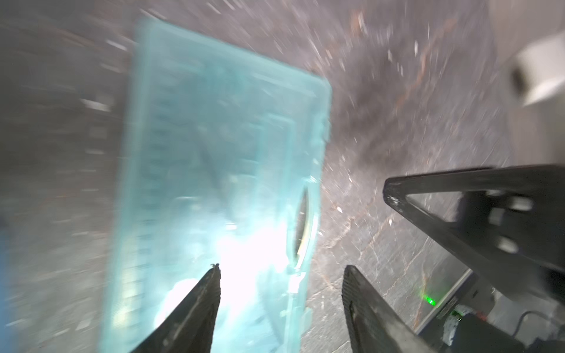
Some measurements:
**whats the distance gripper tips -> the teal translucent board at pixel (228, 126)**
It's 4.7in.

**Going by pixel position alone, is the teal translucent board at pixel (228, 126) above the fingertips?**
Yes.

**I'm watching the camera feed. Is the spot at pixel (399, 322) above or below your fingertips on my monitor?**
The spot at pixel (399, 322) appears below the fingertips in the photo.

